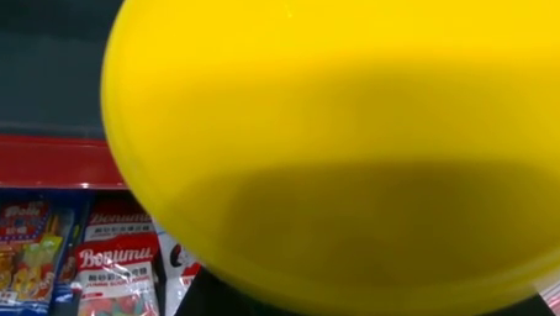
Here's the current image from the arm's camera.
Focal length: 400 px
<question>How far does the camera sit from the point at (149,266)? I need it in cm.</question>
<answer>67.0 cm</answer>
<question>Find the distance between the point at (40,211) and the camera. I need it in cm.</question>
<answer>71.2 cm</answer>
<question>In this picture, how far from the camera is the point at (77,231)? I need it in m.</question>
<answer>0.713 m</answer>
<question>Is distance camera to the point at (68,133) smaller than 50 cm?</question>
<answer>Yes</answer>
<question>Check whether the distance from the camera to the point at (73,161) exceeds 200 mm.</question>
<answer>Yes</answer>
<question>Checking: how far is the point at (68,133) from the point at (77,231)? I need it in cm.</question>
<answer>46.0 cm</answer>
